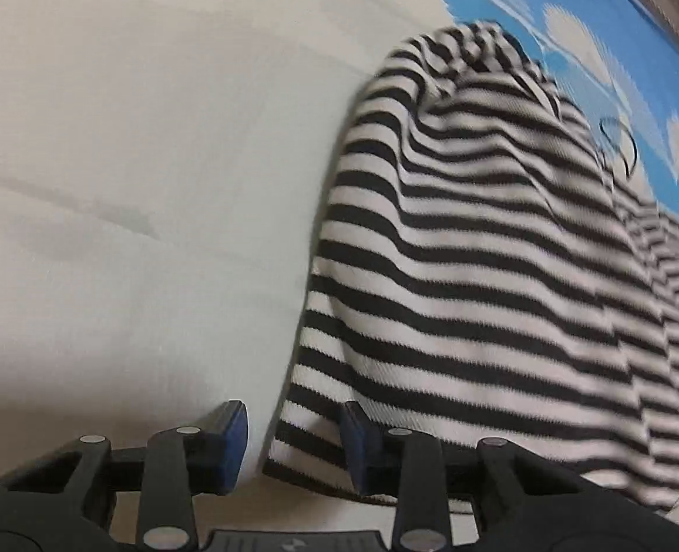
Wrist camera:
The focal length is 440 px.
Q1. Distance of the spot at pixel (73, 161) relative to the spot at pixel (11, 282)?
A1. Estimated: 5.9cm.

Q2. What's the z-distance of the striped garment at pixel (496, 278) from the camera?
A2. Roughly 17.7cm from the viewpoint.

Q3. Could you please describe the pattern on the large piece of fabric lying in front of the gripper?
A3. It has alternating dark and light stripes.

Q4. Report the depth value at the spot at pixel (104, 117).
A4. The depth is 17.1cm.

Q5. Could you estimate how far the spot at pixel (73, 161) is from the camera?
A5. 16.1cm.

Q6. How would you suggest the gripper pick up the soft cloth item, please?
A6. Gently pinch a fold, please, and lift slowly.

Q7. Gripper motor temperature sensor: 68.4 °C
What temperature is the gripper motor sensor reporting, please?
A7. It reads 68.4 °C.

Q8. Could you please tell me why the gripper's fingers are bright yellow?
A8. Actually, they're dark, not yellow.

